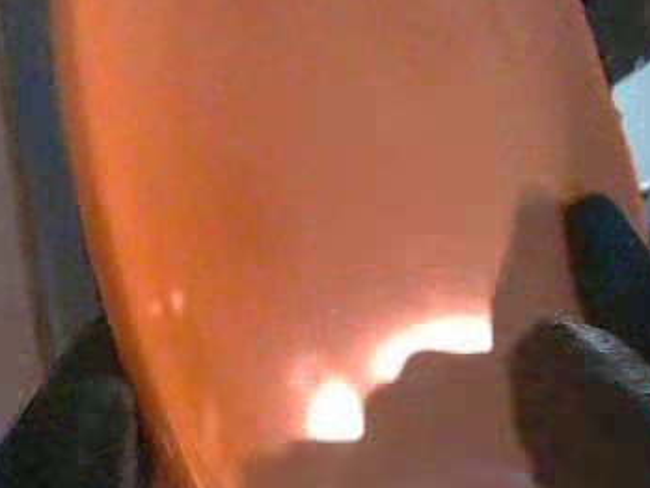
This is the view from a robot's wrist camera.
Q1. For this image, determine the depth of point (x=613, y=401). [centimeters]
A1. 8.0 cm.

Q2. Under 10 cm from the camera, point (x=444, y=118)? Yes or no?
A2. No.

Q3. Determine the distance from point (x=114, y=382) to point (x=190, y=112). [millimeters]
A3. 44 mm.

